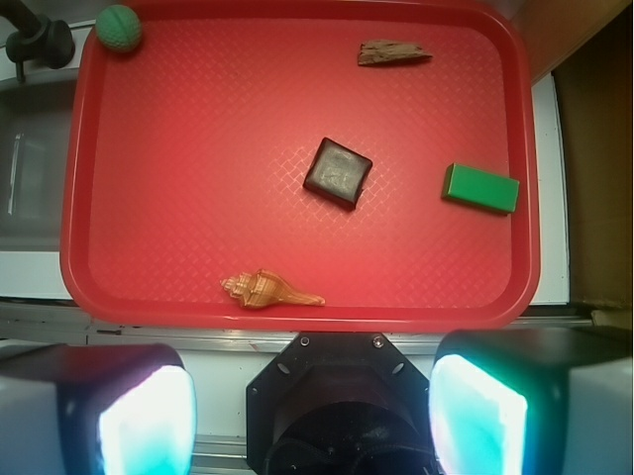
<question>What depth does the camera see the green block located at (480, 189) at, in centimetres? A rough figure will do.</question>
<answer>27 cm</answer>
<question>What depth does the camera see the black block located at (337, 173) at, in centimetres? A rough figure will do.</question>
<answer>27 cm</answer>
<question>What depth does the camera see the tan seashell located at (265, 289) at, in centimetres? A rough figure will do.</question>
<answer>26 cm</answer>
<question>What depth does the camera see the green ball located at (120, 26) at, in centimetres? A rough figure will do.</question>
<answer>28 cm</answer>
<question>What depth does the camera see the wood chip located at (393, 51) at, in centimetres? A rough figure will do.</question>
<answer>29 cm</answer>
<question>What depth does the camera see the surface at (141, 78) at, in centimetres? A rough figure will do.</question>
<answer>30 cm</answer>
